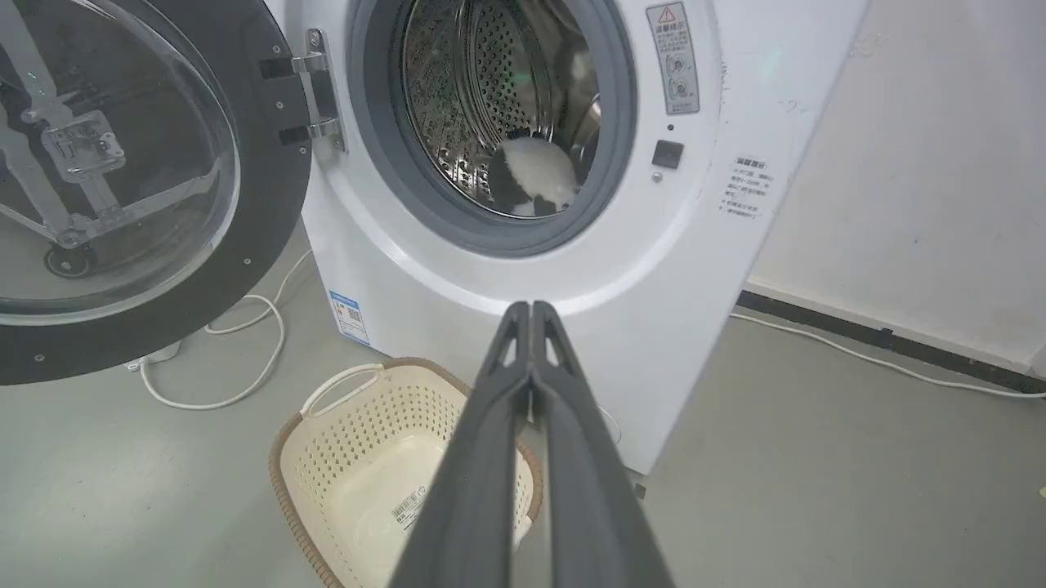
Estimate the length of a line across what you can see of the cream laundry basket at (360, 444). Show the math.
True span ≈ 25.7 cm
Endpoints: (311, 563), (396, 359)
Span in pixels = √((396 - 311)² + (563 - 359)²) = 221 px
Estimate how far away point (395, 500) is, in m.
0.57
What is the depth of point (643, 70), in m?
0.32
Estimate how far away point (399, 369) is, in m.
0.58
